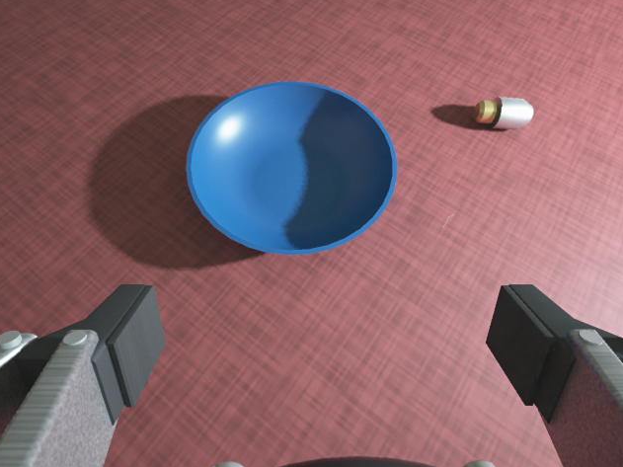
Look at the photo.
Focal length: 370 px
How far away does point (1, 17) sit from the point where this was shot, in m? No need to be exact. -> About 0.33m
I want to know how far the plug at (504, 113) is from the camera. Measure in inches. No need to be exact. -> About 11in
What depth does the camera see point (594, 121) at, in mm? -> About 302mm
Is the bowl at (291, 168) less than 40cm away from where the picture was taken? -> Yes
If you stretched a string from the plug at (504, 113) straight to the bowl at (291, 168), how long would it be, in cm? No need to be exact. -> About 16cm
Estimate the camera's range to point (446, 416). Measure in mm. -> About 204mm
